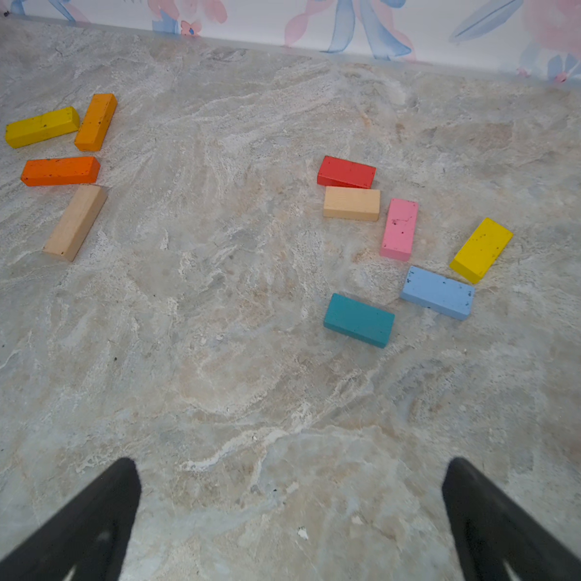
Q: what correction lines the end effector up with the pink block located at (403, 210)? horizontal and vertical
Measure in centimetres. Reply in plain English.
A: The gripper is lined up with the pink block located at (403, 210) once it moves 11.2 centimeters to the right and 0.5 centimeters up.
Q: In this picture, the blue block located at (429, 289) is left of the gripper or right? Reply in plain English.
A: The side of the gripper that the blue block located at (429, 289) is on is the right.
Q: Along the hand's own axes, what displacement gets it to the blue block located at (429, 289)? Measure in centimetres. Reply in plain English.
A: The TCP reaches the blue block located at (429, 289) after a tool-frame translation of 12.5 centimeters to the right, 4.9 centimeters down and 21.5 centimeters forward.
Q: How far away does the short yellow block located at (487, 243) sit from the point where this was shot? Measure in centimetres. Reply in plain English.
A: The picture puts the short yellow block located at (487, 243) at a depth of 32.1 centimeters.
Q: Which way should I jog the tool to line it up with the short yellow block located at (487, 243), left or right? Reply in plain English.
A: With respect to the fingers, the short yellow block located at (487, 243) is located on the right.
